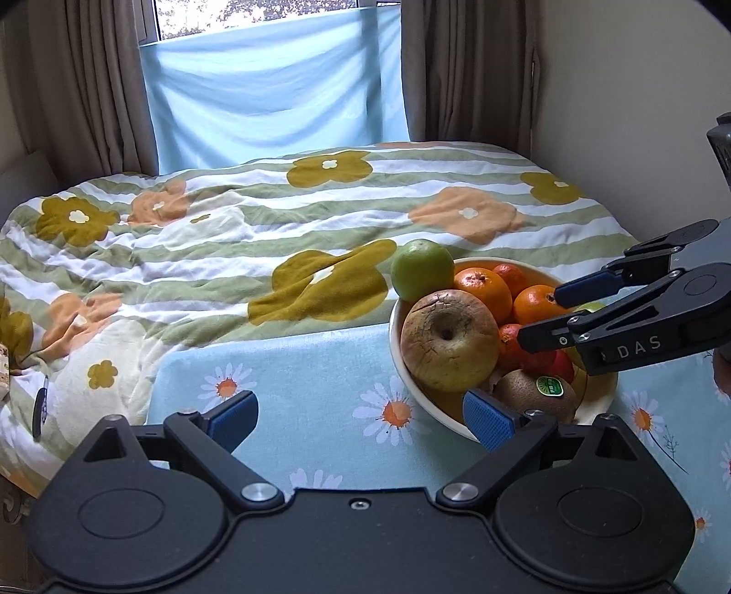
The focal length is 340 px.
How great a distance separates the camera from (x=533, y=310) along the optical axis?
10.21 inches

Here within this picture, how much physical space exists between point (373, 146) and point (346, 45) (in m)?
0.52

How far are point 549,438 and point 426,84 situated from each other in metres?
1.48

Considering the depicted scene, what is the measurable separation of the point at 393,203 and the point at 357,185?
0.459 ft

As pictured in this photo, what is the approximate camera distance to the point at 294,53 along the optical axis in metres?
1.07

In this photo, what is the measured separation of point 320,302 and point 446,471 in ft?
1.36

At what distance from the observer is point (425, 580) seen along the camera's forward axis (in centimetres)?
4.1

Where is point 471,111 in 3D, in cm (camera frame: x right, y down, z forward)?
(47.7, -88.2, 121.5)

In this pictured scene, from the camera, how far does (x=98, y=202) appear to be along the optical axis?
914 millimetres

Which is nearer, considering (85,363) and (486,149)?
(85,363)

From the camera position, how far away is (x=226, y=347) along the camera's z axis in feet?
1.02

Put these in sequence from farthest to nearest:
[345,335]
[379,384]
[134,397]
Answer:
[134,397] → [345,335] → [379,384]

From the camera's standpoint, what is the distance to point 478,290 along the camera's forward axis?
0.881 feet

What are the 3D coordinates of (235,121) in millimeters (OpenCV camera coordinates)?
(-536, -841, 1226)

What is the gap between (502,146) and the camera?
129.5 cm

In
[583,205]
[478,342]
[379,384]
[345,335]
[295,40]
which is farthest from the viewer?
[295,40]

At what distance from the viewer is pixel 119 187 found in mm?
1019

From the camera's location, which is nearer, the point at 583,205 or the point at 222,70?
the point at 583,205

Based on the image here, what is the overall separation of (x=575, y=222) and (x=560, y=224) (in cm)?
4.9

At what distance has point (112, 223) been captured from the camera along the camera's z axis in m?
0.87

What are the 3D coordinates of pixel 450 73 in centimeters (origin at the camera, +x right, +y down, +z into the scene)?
(36.8, -98.9, 109.0)

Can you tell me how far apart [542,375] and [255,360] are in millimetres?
239

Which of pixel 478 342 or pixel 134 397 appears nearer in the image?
pixel 478 342
